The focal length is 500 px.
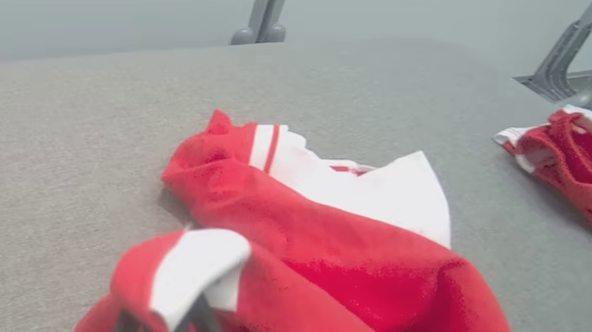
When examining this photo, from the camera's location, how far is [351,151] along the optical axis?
430 millimetres

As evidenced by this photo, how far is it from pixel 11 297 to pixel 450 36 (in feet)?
3.944

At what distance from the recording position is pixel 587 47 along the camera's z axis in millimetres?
1544

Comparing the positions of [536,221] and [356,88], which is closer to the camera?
[536,221]

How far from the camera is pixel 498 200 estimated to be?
17.67 inches

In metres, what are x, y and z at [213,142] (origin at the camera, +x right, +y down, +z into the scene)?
(-0.050, -0.014, 0.305)

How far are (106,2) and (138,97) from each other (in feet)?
1.321

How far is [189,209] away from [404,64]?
39.9cm

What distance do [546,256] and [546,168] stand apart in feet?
0.309

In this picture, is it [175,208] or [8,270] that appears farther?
[175,208]

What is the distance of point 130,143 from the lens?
352mm

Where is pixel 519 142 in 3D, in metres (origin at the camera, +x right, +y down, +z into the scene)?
(0.187, -0.017, 0.490)

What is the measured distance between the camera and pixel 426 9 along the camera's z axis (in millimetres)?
1165

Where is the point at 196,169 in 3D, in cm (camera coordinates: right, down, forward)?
(-5.8, 0.1, 29.3)

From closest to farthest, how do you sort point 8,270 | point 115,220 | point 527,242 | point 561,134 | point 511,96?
point 8,270 < point 115,220 < point 527,242 < point 561,134 < point 511,96

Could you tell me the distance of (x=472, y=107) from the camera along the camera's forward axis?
1.905ft

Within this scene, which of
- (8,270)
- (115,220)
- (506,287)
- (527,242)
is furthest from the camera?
(527,242)

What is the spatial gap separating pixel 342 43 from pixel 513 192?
0.270m

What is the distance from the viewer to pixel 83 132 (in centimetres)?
34.6

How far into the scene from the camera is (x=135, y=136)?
1.180 feet

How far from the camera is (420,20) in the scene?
1.181 m

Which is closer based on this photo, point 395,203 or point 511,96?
point 395,203

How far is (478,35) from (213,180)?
1.184 metres
